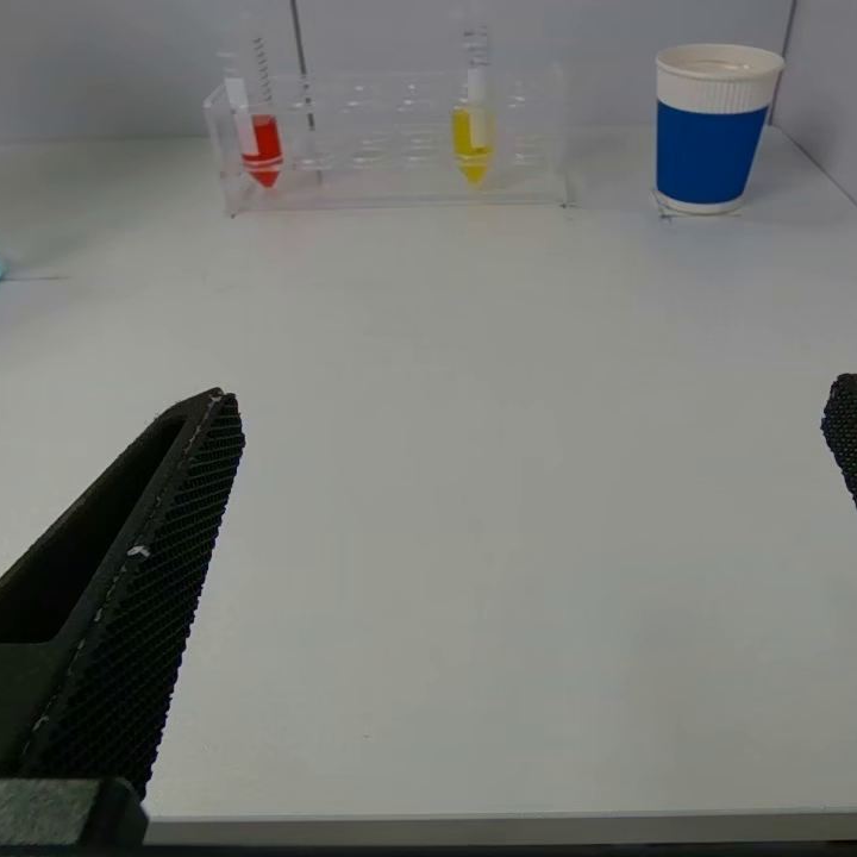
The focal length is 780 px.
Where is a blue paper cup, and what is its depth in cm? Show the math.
Pixel: (719, 79)
Edges: (658, 128), (761, 129)
Apparent size = √((761 − 658)² + (129 − 128)²) = 103 px
True size ≈ 6.3 cm
Distance from the camera = focal length × true size ÷ apparent size = 780 × 6.3 ÷ 103 = 47.7 cm
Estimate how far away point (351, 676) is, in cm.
24.4
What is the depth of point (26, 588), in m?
0.083
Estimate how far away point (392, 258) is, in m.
0.476
